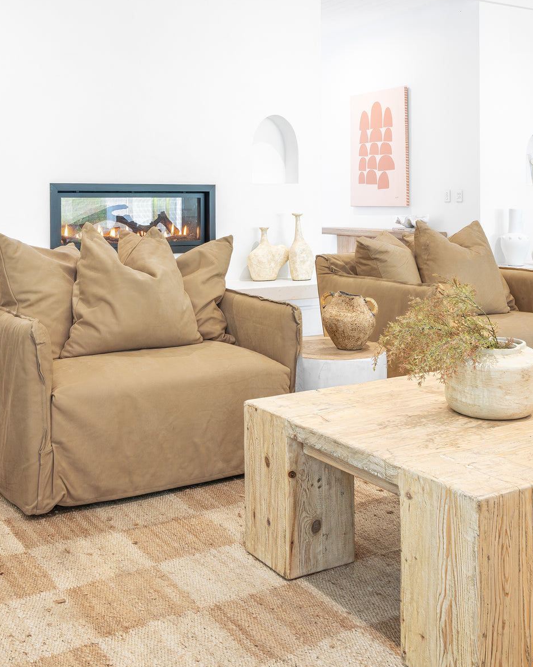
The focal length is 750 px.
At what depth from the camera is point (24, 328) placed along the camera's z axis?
90.8 inches

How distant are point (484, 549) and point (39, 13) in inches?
171

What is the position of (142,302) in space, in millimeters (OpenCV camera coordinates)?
(-457, -114, 2742)

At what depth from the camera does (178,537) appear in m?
2.27

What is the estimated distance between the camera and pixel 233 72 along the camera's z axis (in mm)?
5271

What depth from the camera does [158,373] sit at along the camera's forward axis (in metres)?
2.54

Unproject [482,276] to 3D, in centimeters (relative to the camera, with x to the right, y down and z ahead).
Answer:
(107, -28, 373)

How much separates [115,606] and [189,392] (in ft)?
2.81

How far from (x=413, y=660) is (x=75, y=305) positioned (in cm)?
172

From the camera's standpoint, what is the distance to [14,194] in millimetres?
4593

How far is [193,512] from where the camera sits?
8.05 feet

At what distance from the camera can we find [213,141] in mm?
5252

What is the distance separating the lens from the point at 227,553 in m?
2.16

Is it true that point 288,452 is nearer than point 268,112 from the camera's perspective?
Yes

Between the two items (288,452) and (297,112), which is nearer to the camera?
(288,452)

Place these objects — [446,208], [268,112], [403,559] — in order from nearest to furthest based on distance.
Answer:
[403,559] < [268,112] < [446,208]

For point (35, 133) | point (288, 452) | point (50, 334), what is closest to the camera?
point (288, 452)

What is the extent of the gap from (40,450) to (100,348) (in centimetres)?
51

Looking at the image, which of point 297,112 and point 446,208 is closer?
point 297,112

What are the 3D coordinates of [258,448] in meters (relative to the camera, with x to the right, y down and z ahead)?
(-0.02, 0.31, 2.03)

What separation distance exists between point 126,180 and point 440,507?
3964 millimetres

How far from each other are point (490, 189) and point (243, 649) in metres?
5.69

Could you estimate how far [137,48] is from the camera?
4.89 meters
